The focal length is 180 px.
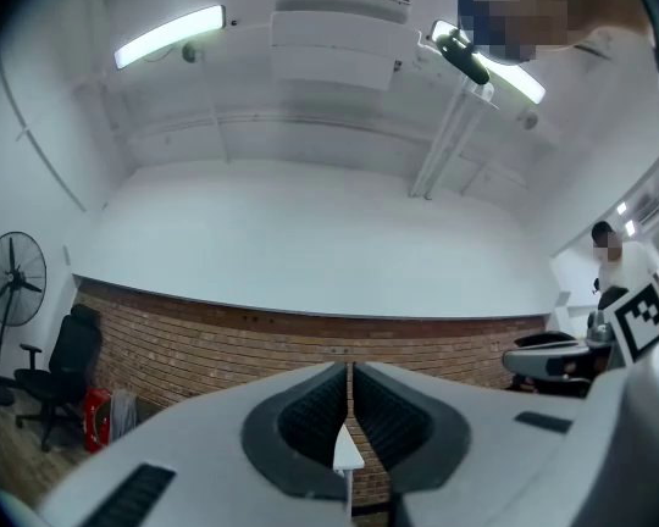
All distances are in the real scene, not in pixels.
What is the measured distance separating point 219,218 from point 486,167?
2.92 meters

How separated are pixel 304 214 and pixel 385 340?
120.7 centimetres

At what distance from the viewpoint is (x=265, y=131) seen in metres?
1.67

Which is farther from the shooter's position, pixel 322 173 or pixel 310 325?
pixel 322 173

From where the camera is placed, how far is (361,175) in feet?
6.29

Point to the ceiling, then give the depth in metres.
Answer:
(321, 116), 1.561 metres

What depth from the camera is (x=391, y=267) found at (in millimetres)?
1347

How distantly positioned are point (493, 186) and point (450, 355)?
221.4cm

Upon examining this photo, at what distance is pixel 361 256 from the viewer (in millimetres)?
1380

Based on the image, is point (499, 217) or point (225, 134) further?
point (499, 217)

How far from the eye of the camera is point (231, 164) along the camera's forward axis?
1898mm

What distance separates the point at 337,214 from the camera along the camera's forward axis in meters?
1.58

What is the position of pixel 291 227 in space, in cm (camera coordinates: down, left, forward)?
(-29.3, 31.4, 147.5)

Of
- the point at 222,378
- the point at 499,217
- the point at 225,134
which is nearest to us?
the point at 222,378

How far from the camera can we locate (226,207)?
5.083ft

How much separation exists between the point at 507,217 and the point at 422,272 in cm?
199.0

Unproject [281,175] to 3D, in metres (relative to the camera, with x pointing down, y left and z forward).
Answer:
(-0.931, 0.516, 1.820)

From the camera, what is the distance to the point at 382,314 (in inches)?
45.83
